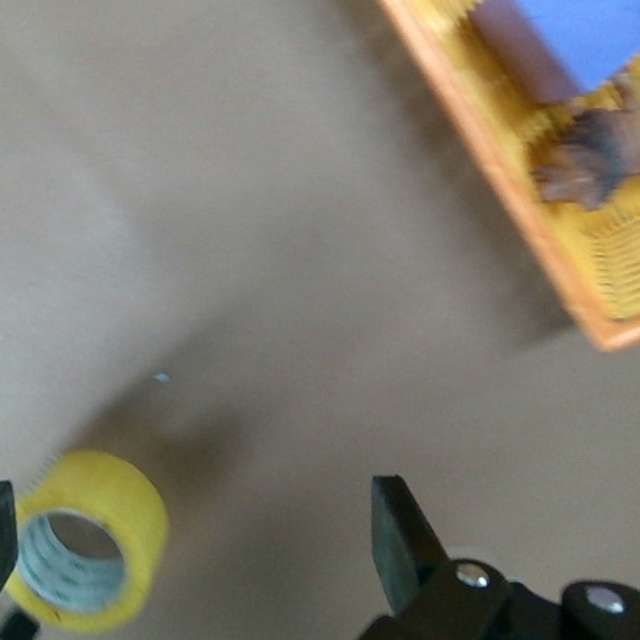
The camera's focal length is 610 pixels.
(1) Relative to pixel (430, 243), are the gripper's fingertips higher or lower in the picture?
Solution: The gripper's fingertips are lower in the picture.
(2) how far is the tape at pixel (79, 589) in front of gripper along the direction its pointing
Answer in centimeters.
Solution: It's 24.4 centimeters.
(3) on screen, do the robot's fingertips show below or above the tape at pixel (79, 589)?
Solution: The robot's fingertips appear above the tape at pixel (79, 589) in the picture.
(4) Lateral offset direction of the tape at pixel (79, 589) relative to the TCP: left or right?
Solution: That's left.
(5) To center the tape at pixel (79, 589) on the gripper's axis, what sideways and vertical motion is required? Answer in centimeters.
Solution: It's 9.9 centimeters to the left and 19.9 centimeters down in the gripper's frame.
